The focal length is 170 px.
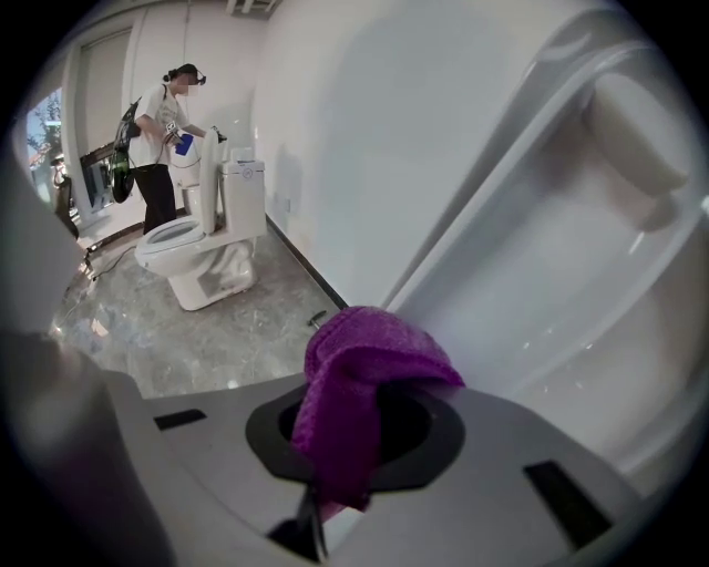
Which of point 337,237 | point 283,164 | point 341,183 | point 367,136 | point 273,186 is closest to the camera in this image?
point 367,136

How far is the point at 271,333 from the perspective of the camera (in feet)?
2.546

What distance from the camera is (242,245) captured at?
0.842 metres

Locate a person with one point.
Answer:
[166, 137]

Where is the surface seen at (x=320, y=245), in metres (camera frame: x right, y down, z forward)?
(-0.211, -0.220, 0.916)

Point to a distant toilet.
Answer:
(201, 249)

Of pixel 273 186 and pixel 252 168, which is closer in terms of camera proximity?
pixel 252 168

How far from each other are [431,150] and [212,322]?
46.60 inches

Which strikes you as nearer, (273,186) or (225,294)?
(225,294)

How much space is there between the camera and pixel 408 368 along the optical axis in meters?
0.080

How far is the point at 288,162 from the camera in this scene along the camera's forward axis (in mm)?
919

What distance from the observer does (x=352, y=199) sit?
621 millimetres

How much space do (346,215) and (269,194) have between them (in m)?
1.175

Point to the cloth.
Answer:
(360,389)

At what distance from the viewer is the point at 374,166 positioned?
489mm

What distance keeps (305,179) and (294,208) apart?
0.857ft

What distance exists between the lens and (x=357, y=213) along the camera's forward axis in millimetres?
626

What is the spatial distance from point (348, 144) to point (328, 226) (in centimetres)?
38.3

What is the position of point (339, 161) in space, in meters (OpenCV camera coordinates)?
(-0.077, -0.510, 0.599)

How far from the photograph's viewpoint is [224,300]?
2.756 ft
